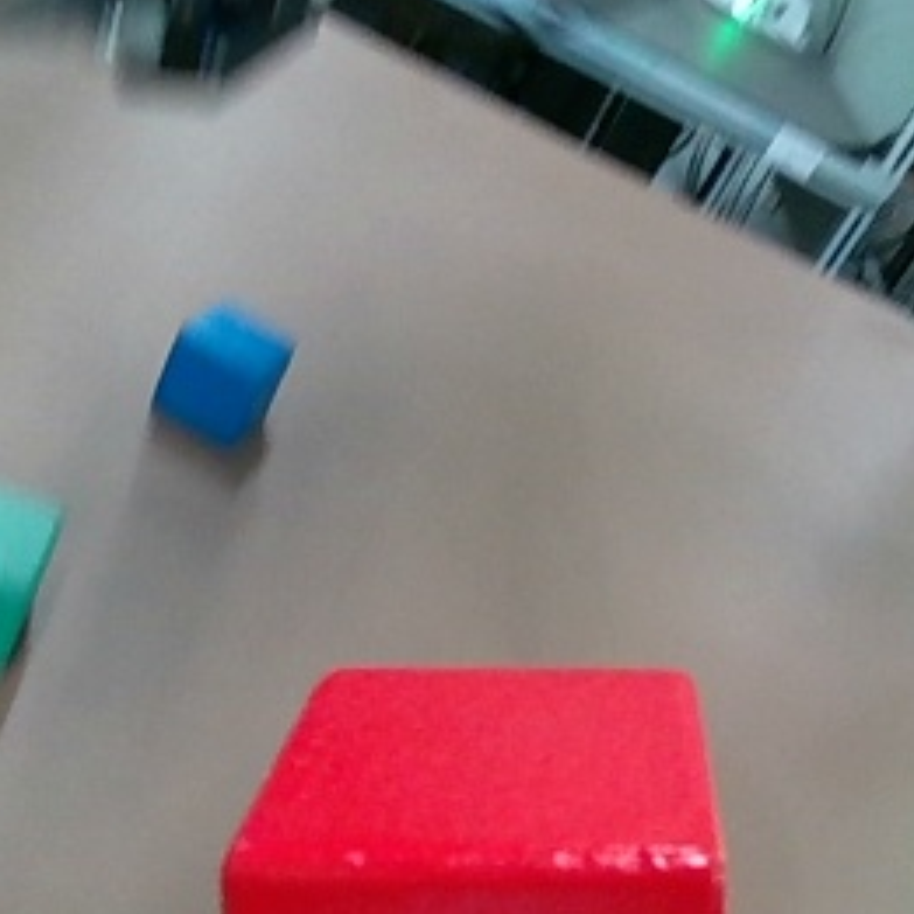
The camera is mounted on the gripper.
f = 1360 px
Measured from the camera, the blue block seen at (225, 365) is 723 mm away.
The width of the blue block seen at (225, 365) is 59 mm.
